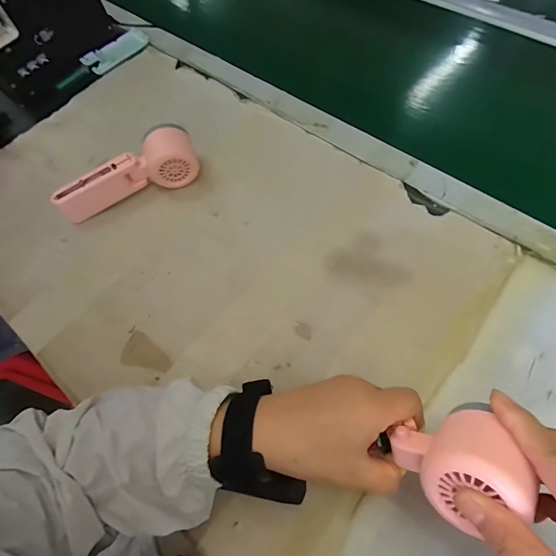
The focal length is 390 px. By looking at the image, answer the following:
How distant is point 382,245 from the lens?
1.366 feet

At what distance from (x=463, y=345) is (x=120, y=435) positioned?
29.8 cm

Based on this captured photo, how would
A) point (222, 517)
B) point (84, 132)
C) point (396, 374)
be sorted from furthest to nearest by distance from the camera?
point (84, 132), point (396, 374), point (222, 517)

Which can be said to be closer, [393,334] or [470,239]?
[393,334]

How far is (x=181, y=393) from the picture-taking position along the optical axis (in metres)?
0.287

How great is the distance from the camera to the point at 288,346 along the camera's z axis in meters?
0.375

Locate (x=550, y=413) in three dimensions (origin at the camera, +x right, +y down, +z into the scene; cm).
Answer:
(23.2, 11.5, 32.7)

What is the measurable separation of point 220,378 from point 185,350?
4.9 cm

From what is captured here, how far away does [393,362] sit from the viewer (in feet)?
1.176

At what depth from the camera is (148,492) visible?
0.907ft

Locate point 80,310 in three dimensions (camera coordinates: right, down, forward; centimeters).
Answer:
(-21.0, 3.5, 42.5)

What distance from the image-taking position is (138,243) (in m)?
0.438

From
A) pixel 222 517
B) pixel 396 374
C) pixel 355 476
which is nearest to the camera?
pixel 355 476

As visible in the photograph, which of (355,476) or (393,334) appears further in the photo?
(393,334)

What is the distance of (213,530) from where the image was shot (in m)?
0.319

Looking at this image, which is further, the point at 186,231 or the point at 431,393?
the point at 186,231

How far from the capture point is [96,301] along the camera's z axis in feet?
1.405

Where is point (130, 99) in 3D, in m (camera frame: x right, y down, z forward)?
(-0.233, -0.282, 0.630)

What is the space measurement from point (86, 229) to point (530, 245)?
1.629ft

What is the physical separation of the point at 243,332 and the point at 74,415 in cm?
15.8

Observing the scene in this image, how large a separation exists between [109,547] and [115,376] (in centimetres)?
23.8

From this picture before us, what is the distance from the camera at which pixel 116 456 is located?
27.1cm

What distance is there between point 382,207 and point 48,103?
1.898ft
